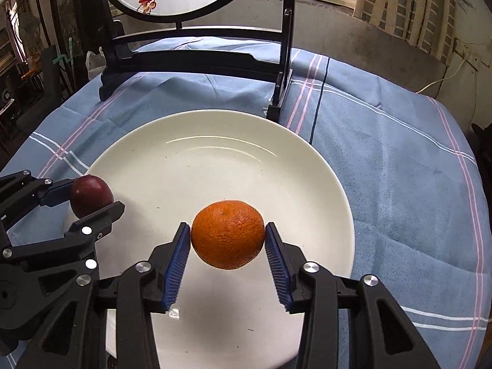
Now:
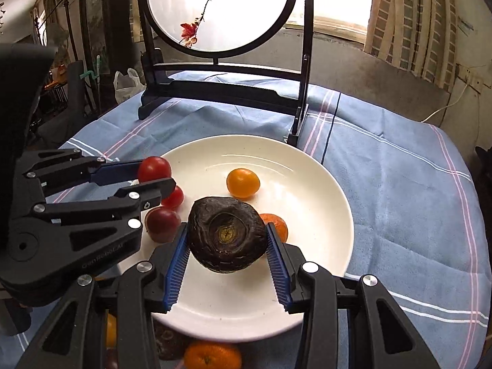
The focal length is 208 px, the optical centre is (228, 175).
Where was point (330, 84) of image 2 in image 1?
[317, 49]
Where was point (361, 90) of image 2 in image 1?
[351, 56]
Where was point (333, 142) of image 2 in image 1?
[323, 114]
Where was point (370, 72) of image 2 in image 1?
[360, 38]
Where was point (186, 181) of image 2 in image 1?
[142, 174]
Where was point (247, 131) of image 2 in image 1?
[218, 104]
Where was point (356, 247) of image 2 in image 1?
[356, 251]
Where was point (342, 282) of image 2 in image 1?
on the gripper
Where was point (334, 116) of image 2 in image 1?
[323, 83]
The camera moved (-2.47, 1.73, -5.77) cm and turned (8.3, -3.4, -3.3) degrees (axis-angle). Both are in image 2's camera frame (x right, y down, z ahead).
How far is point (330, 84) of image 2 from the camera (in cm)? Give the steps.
In image 1: (317, 49)
Lens distortion: too large to triangulate
Depth: about 86.0 cm
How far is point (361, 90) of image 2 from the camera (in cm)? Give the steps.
In image 1: (351, 56)
Lens distortion: too large to triangulate
Depth: about 78.5 cm
